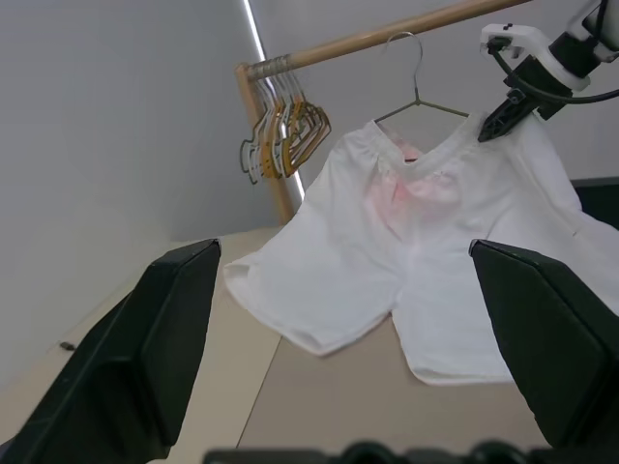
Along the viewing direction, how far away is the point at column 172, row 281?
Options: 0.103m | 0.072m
0.072m
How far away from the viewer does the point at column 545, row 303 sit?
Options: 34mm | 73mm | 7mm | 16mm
73mm
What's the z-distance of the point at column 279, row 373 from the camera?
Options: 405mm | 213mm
405mm
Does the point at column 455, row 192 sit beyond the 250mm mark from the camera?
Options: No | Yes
Yes
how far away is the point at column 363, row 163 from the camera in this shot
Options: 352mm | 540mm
540mm
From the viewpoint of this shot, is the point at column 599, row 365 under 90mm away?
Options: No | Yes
Yes
